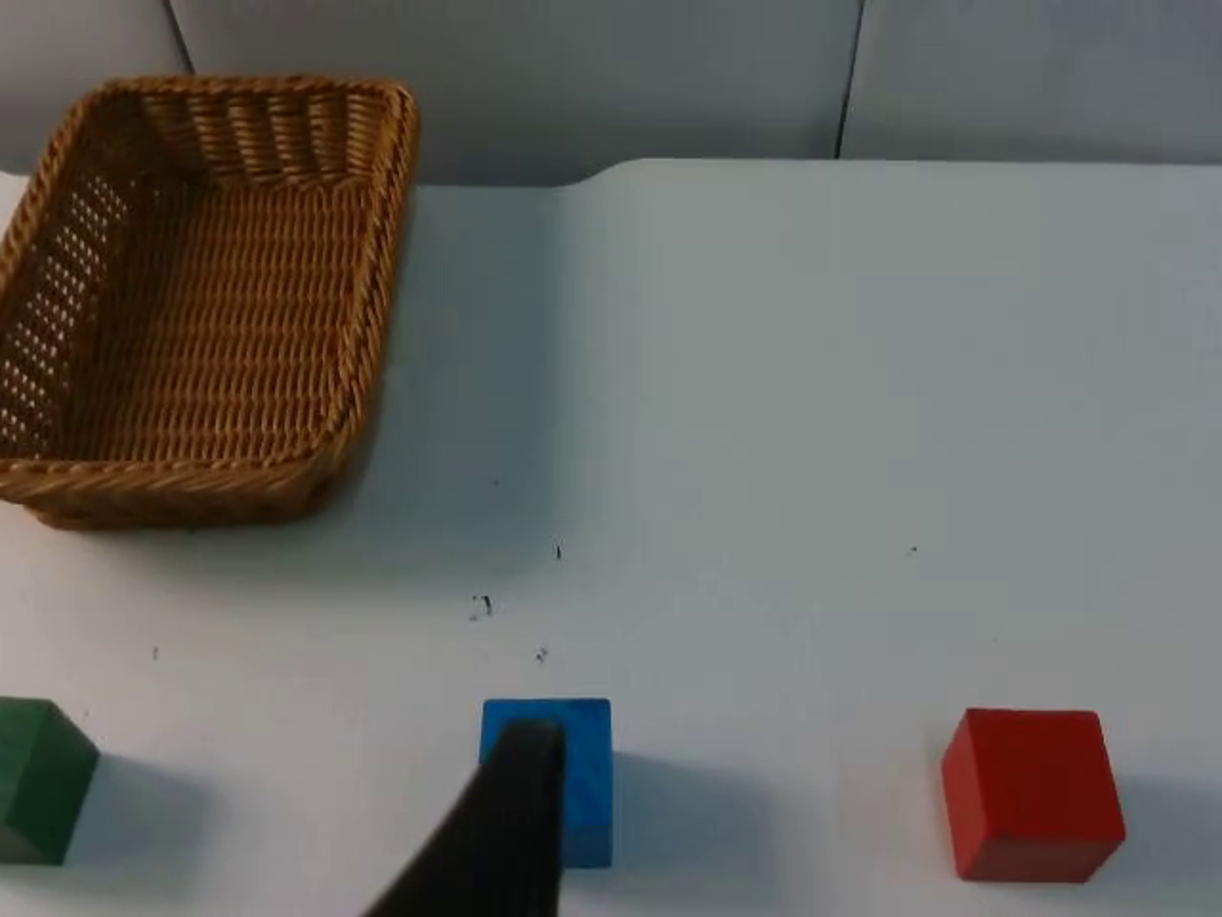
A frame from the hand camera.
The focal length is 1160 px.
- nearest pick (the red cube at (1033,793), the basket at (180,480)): the red cube
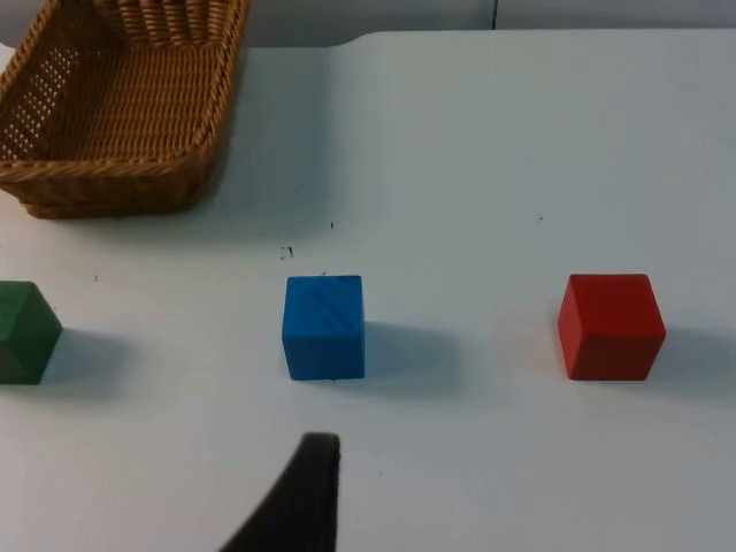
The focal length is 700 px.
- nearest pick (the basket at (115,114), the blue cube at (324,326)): the blue cube
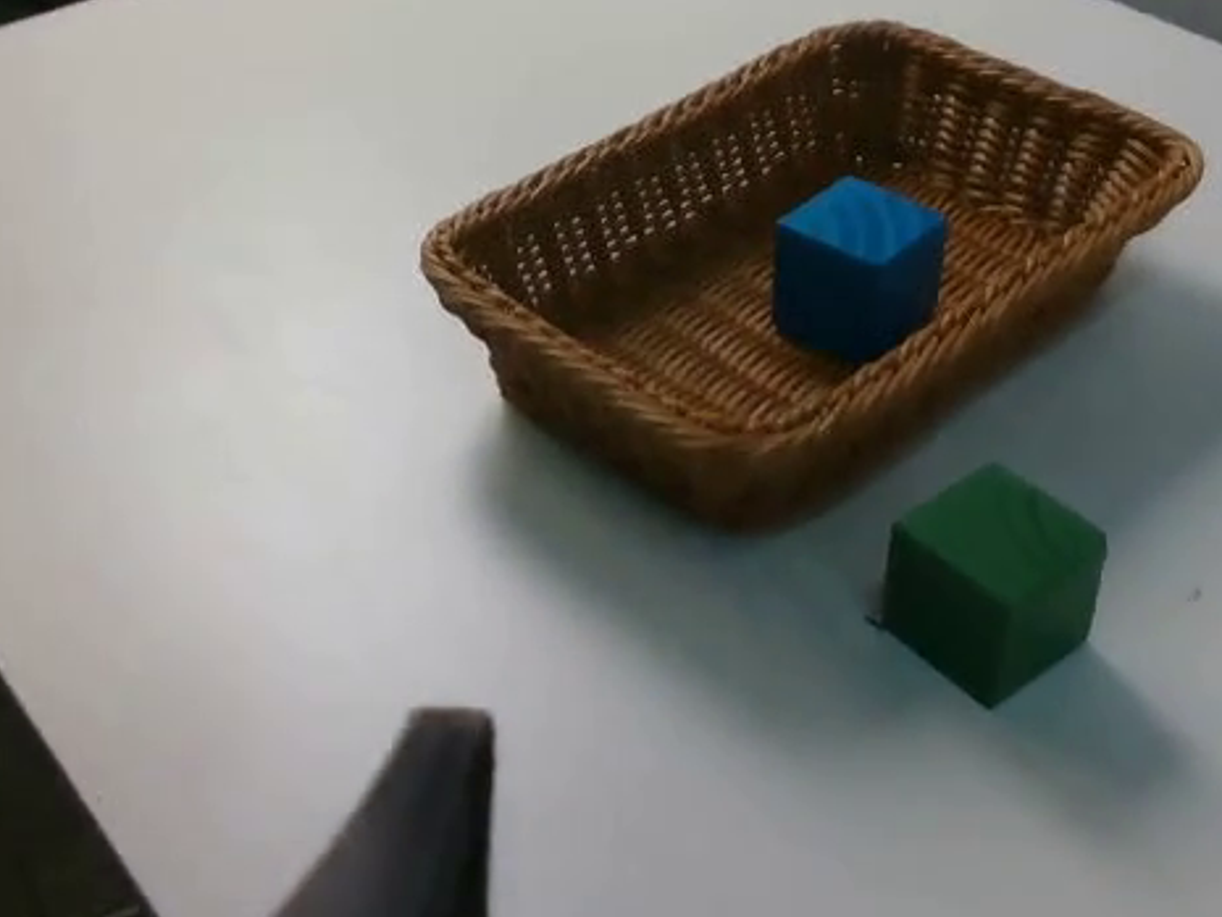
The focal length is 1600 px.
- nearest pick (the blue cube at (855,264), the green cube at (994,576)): the green cube
